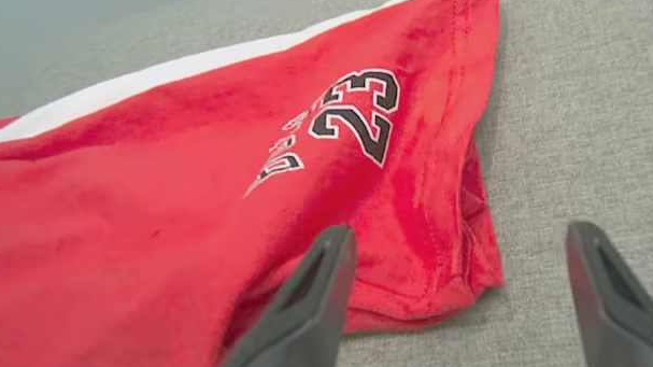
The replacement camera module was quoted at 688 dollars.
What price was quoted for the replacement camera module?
The replacement camera module was quoted at 688 dollars.
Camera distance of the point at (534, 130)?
About 17.8 centimeters.
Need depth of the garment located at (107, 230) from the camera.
The depth is 20.4 centimeters.
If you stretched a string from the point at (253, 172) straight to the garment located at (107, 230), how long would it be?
Close to 5.4 centimeters.
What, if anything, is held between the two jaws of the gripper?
Nothing appears to be gripped.
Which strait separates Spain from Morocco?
The Strait of Gibraltar.
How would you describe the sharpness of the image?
Somewhat soft, lacking fine detail.
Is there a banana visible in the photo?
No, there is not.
